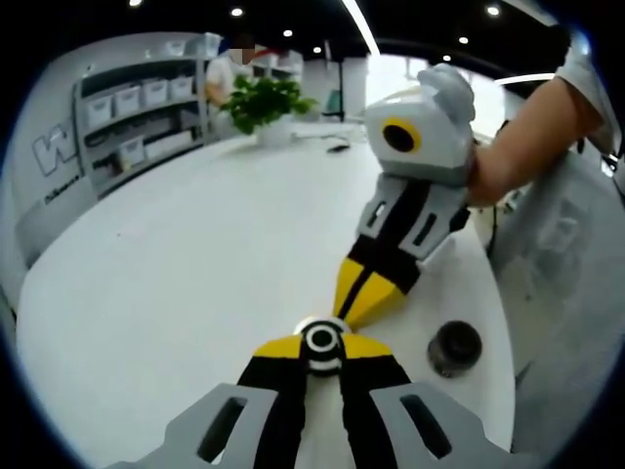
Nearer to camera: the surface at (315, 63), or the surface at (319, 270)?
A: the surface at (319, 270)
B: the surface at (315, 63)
A
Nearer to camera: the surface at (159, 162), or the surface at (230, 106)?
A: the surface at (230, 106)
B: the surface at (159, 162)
A
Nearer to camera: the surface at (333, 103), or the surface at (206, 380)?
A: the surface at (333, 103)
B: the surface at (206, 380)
B
